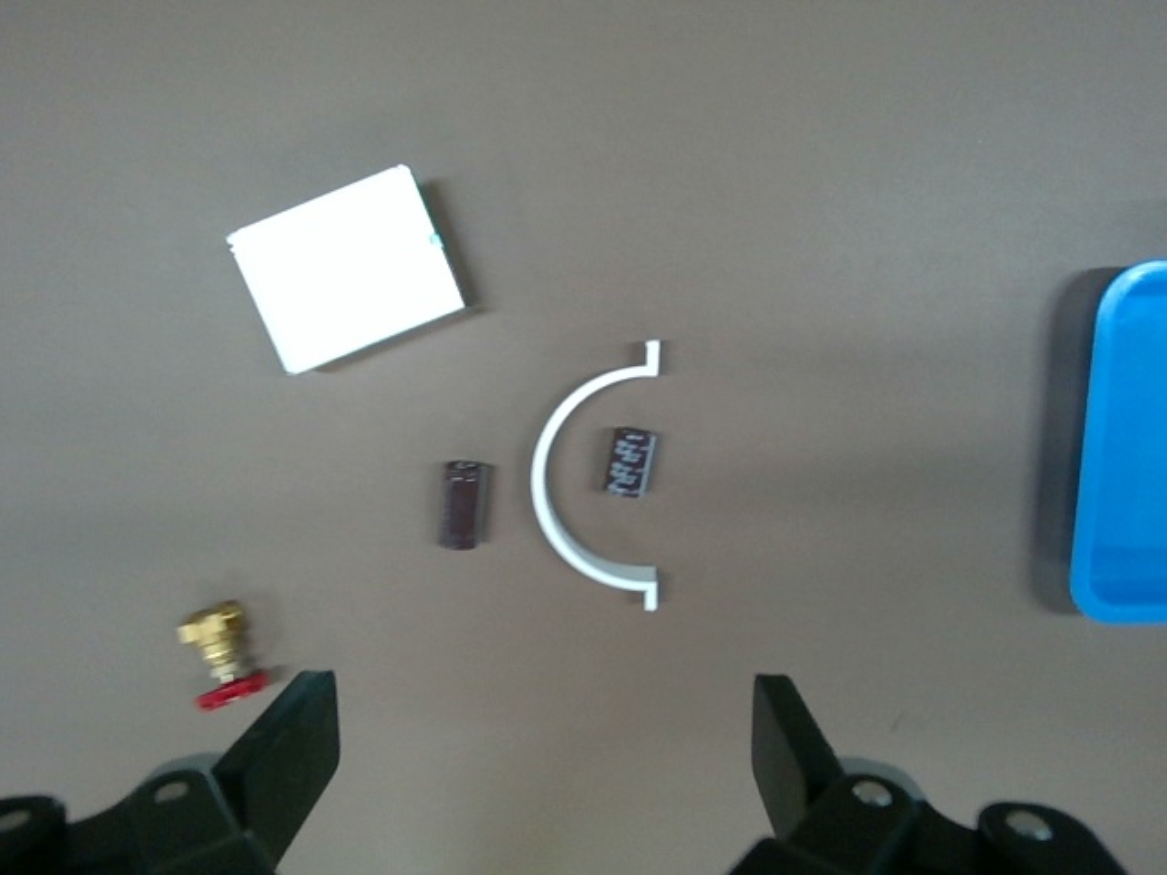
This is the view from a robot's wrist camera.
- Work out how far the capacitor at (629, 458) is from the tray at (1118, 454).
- The straight-line distance between the capacitor and the tray is 37.0cm.
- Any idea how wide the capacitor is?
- From the image, the width of the capacitor is estimated at 3.1cm.
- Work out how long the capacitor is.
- Along its longest axis, the capacitor measures 5.0cm.
